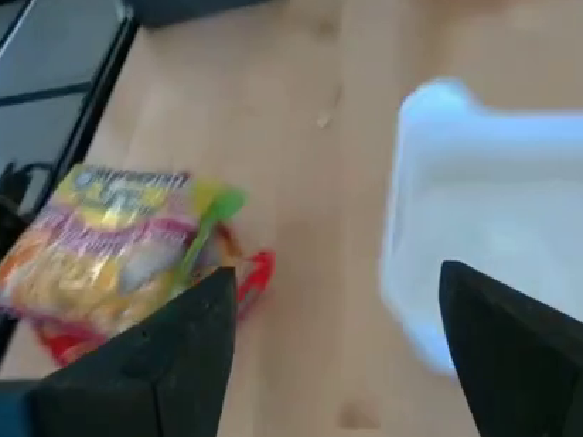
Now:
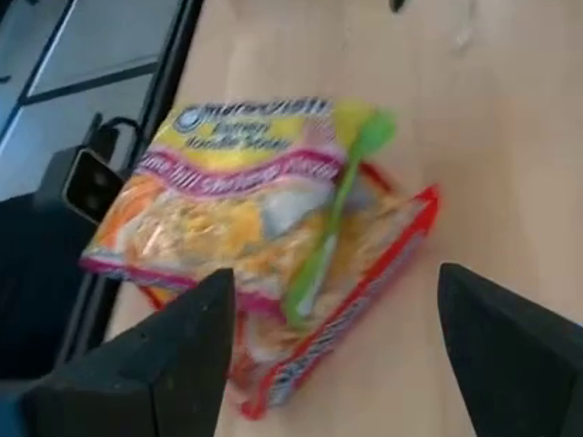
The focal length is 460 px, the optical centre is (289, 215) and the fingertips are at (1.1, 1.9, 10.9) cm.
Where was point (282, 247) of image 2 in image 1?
[130, 300]
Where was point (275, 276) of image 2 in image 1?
[122, 323]
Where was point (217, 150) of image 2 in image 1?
[99, 210]
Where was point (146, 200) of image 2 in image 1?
[37, 249]
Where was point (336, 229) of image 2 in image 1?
[181, 284]
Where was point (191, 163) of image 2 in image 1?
[78, 219]
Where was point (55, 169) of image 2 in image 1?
out of view
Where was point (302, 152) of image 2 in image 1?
[162, 219]
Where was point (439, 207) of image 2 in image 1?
[271, 268]
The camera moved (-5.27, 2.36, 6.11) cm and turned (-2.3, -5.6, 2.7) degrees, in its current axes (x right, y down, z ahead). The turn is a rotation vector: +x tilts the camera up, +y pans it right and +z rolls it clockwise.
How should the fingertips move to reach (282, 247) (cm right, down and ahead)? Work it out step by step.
Match in image 1: (130, 300)
Lens distortion: small
With the camera's turn undone = (130, 300) rotated by (2.3, 5.6, -2.7) degrees = (183, 285)
Shift in x = 183 - 282 = -99 px
Pixels from centre = 183 - 289 = -106 px
Depth = (focal length · move right - pixels from centre · move ahead) / shift = (460 · (-5.27) - (-106) · 6.11) / (-99) = (-2424.2 - (-647.66)) / (-99) = -1776.54 / (-99) = 17.9 cm
Right of the camera = (x - centre x) · depth / focal length = (282 - 289) · 17.9 / 460 = -0.3 cm
Down from the camera = (y - centre y) · depth / focal length = (247 - 215) · 17.9 / 460 = 1.2 cm
From the fingertips = (right, down, depth) - fingertips = (-0.3, 1.2, 17.9) - (1.1, 1.9, 10.9) = (-1.4, -0.7, 7.0) cm
Between the fingers? no
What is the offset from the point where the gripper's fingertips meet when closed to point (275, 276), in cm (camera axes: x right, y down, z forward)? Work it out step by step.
Match in image 1: (122, 323)
Lens distortion: small
With the camera's turn undone = (122, 323) rotated by (2.3, 5.6, -2.7) degrees = (177, 307)
Shift in x = 177 - 275 = -98 px
Pixels from centre = 177 - 289 = -112 px
Depth = (focal length · move right - pixels from centre · move ahead) / shift = (460 · (-5.27) - (-112) · 6.11) / (-98) = (-2424.2 - (-684.32)) / (-98) = -1739.88 / (-98) = 17.8 cm
Right of the camera = (x - centre x) · depth / focal length = (275 - 289) · 17.8 / 460 = -0.5 cm
Down from the camera = (y - centre y) · depth / focal length = (276 - 215) · 17.8 / 460 = 2.4 cm
From the fingertips = (right, down, depth) - fingertips = (-0.5, 2.4, 17.8) - (1.1, 1.9, 10.9) = (-1.6, 0.5, 6.9) cm
Between the fingers? no
